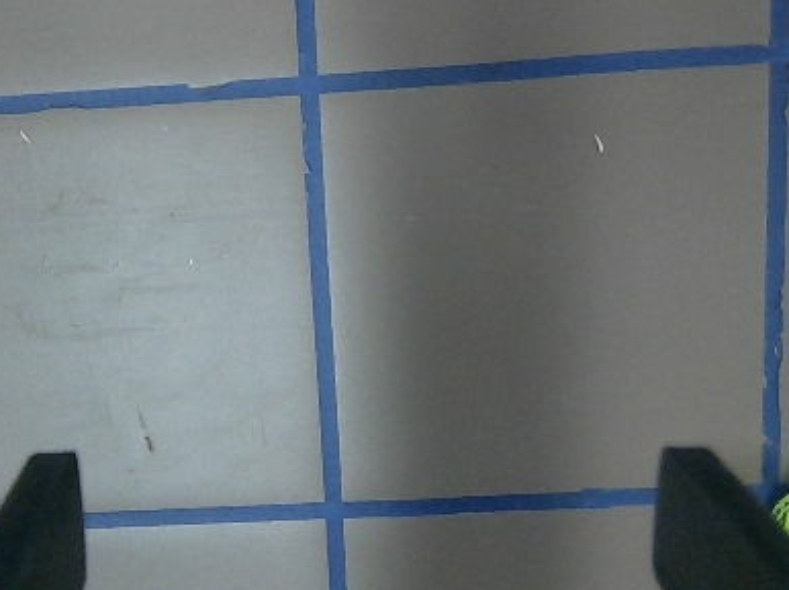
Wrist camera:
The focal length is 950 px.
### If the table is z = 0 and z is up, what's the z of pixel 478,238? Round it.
0.00 meters.

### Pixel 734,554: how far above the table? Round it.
0.40 meters.

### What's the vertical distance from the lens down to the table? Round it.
0.51 meters.

